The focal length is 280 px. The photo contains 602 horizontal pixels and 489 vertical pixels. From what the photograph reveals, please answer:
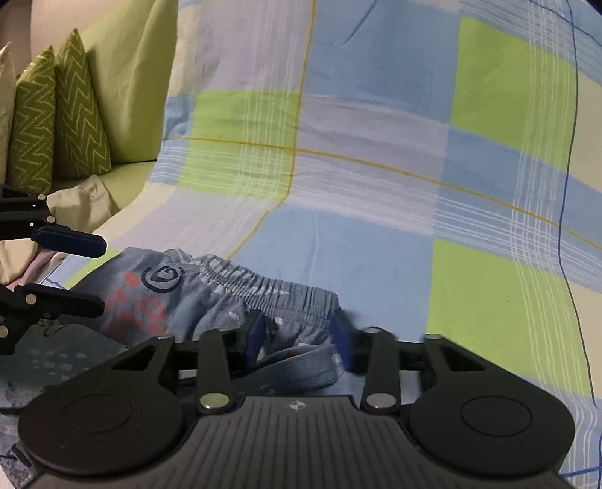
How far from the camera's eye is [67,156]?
46.1 centimetres

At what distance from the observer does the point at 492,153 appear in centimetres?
23.3

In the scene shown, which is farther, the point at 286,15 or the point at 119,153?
the point at 119,153

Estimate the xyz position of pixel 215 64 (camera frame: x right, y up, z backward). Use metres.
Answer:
(-0.108, 0.254, -0.300)

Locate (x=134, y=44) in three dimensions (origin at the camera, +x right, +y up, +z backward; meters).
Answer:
(-0.309, 0.401, -0.354)

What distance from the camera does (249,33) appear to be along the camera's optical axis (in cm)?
26.0

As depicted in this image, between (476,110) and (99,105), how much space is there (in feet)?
2.31

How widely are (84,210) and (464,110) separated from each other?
51.2 centimetres

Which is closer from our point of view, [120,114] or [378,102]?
[378,102]

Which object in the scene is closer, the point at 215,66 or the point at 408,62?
the point at 408,62

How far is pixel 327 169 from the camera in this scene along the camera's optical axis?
29.9cm

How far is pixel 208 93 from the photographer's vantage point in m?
0.33

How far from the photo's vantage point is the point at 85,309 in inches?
5.19

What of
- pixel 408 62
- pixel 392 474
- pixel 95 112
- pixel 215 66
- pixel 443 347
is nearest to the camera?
pixel 392 474

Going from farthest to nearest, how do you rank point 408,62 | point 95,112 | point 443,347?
point 95,112, point 408,62, point 443,347

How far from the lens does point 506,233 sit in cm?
23.0

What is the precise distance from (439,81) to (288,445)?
32.0 centimetres

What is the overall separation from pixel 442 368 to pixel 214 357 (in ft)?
0.21

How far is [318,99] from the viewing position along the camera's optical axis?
27.8cm

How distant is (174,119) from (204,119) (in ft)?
0.20

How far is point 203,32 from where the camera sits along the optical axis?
27.7 cm

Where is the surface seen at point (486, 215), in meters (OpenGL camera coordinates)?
(0.198, 0.039, -0.239)

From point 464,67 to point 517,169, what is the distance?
125 mm
